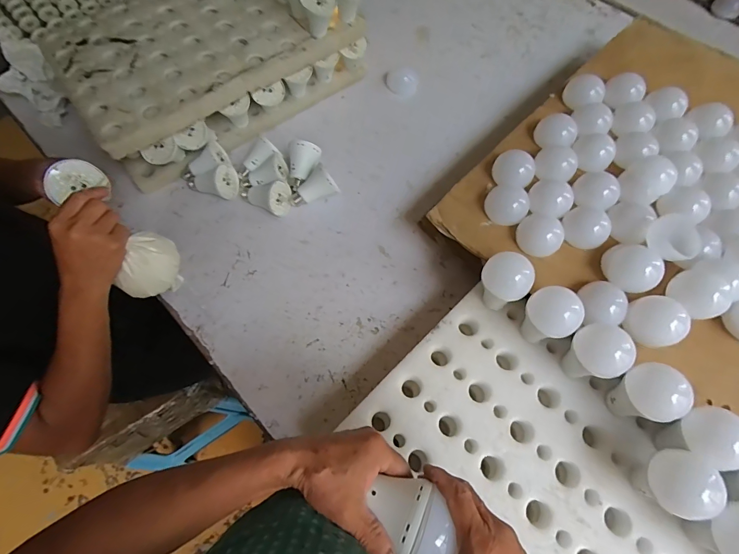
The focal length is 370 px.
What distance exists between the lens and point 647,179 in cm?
57.0

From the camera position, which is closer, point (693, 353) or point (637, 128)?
point (693, 353)

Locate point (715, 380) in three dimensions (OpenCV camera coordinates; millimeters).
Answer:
(467, 140, 506)

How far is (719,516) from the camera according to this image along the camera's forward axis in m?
0.383

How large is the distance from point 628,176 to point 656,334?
258 mm

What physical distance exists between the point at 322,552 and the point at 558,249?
0.497 m

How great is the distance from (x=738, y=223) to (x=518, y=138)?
1.122 ft

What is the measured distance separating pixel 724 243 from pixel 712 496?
1.160ft

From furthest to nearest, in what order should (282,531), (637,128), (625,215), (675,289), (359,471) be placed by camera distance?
(637,128) → (625,215) → (675,289) → (282,531) → (359,471)

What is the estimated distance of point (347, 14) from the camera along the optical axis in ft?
2.469

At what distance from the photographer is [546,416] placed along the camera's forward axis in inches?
19.69

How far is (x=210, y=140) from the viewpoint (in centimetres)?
74.2

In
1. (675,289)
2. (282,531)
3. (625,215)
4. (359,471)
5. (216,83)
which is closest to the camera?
(359,471)

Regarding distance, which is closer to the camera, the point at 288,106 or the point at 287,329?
the point at 287,329

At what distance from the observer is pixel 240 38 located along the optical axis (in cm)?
74.7

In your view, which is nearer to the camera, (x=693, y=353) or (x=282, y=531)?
(x=282, y=531)

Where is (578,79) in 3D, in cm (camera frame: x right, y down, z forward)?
(37.5, -35.6, 67.3)

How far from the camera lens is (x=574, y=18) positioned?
0.931 m

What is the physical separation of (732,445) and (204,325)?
28.39 inches

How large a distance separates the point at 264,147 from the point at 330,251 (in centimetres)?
24.8

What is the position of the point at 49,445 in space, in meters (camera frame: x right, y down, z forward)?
(-0.388, 0.204, 0.453)

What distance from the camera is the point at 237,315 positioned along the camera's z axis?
25.73 inches

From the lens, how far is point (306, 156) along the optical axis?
2.403ft
